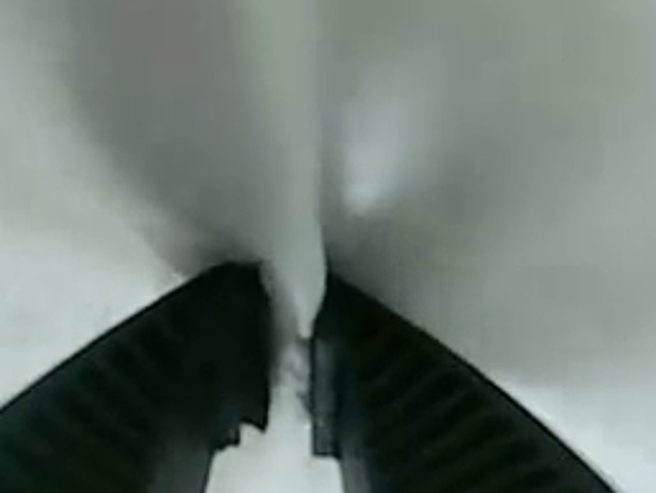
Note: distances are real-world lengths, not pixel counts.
Input: Please compute the straight-line distance between the spot at pixel (x=246, y=243) and the spot at pixel (x=136, y=435).
Output: Approximately 40 mm.
Input: what is distance between the spot at pixel (x=131, y=430) and the spot at pixel (x=259, y=361)
Output: Straight line: 28 mm.
Input: Of the spot at pixel (x=246, y=243) and the spot at pixel (x=131, y=430), is the latter farther from the camera?
Output: no
Input: How far does the camera sit from the spot at pixel (x=213, y=256)?
Output: Depth: 143 mm.
Input: Depth comparison between the spot at pixel (x=136, y=435) and the spot at pixel (x=259, y=361): which is farther?
Output: That's the spot at pixel (x=259, y=361).
